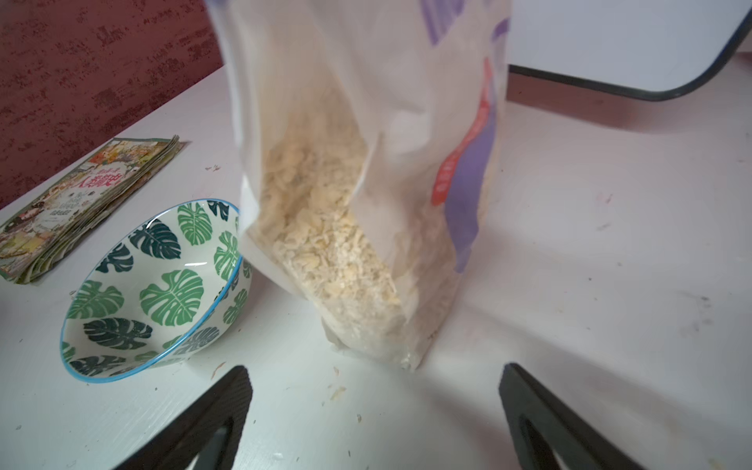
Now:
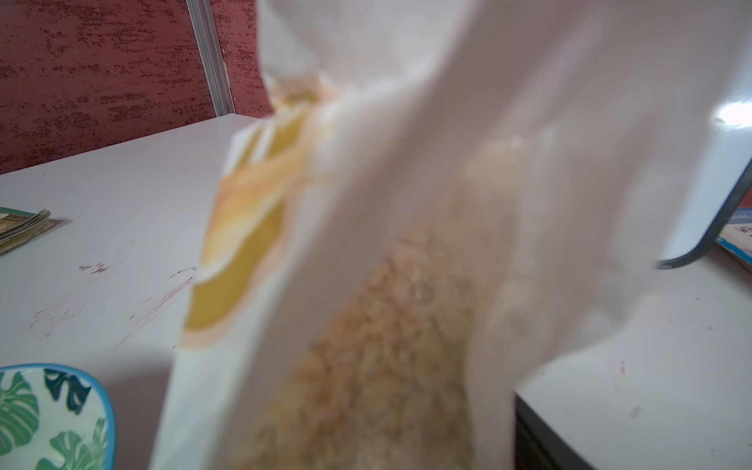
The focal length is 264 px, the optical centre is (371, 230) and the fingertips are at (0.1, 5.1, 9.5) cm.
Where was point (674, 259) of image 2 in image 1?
[685, 85]
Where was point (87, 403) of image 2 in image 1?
[229, 214]
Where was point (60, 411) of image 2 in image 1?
[219, 220]
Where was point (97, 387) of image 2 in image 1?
[231, 205]
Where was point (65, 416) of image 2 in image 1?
[222, 223]
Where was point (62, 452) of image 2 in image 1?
[224, 243]
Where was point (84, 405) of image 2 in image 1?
[228, 215]
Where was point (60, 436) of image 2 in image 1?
[222, 235]
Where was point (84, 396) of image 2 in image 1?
[227, 211]
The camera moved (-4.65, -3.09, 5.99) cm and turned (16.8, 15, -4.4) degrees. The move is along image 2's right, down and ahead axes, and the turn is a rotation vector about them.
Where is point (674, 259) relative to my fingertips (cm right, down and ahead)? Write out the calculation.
In image 1: (685, 85)
Lens distortion: small
Corrected for the turn = (685, 85) rotated by (-16.8, -15, 4.4) degrees = (544, 208)
Shift in x = 544 − 674 = -130 px
Pixels from centre = 544 − 371 = 173 px
Depth = (focal length × move right − pixels from centre × move ahead) / shift = (264 × (-4.65) − 173 × 5.99) / (-130) = (-1227.6 − 1036.27) / (-130) = -2263.87 / (-130) = 17.4 cm
Right of the camera = (x − centre x) × depth / focal length = (674 − 371) × 17.4 / 264 = 20.0 cm
Down from the camera = (y − centre y) × depth / focal length = (259 − 230) × 17.4 / 264 = 1.9 cm
Offset = (right, down, depth) − fingertips = (20.0, 1.9, 17.4) − (0.1, 5.1, 9.5) = (19.9, -3.2, 7.9) cm
Between the fingers? no
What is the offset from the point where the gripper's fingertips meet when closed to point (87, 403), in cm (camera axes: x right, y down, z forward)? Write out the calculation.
In image 1: (229, 214)
Lens distortion: small, but non-square pixels can throw off triangulation
Depth ≈ 10.3 cm
Right of the camera ≈ -11.1 cm
Down from the camera ≈ 6.3 cm
Offset = (right, down, depth) − fingertips = (-11.1, 6.3, 10.3) − (0.1, 5.1, 9.5) = (-11.2, 1.2, 0.8) cm
Between the fingers? no
